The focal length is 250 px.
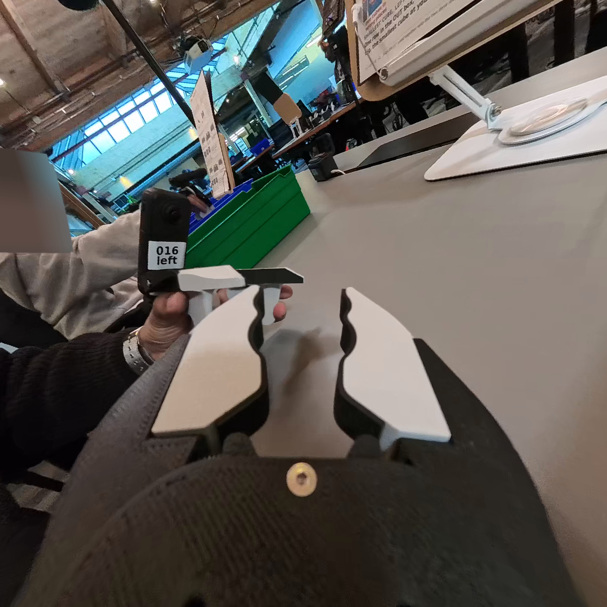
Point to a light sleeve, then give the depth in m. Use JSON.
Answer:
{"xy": [65, 279], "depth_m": 0.815}

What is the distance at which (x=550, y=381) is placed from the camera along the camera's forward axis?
0.430ft

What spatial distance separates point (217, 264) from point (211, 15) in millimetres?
7367

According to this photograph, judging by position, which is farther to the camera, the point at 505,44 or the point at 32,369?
the point at 505,44

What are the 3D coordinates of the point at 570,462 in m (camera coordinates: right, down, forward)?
(0.114, 0.068, 0.108)

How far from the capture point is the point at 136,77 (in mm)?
4835

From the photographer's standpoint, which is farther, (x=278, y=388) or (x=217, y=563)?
(x=278, y=388)

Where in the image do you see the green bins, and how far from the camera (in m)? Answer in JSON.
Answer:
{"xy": [253, 220], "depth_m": 0.485}

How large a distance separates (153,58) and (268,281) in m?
2.025

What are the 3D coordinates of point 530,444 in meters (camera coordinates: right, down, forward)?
(0.106, 0.066, 0.119)

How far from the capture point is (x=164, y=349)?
0.281m

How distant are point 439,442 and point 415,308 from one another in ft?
0.543

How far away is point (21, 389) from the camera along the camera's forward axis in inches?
12.19

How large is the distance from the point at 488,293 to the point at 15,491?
3036 mm

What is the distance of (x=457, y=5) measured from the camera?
0.214 metres

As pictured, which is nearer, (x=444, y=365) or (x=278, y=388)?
(x=444, y=365)

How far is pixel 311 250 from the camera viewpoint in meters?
0.417

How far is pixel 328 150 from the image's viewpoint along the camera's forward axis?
0.672 metres

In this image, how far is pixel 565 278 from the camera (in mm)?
163
